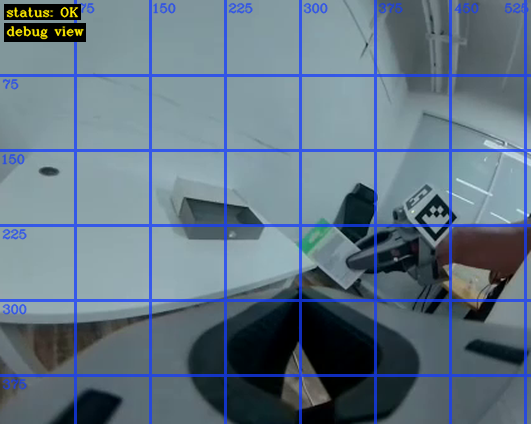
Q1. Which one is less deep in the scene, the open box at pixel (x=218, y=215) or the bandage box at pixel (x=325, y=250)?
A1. the bandage box

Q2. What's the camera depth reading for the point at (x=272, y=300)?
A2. ~9.5 cm

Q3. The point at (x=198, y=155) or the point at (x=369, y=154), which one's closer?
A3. the point at (x=198, y=155)

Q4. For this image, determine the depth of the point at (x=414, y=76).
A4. ~173.8 cm

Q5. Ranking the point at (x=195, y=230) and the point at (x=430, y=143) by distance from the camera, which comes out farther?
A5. the point at (x=430, y=143)

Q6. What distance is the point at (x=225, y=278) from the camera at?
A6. ~41.0 cm

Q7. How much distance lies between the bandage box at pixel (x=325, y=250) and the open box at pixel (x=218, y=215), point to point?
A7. ~44.1 cm

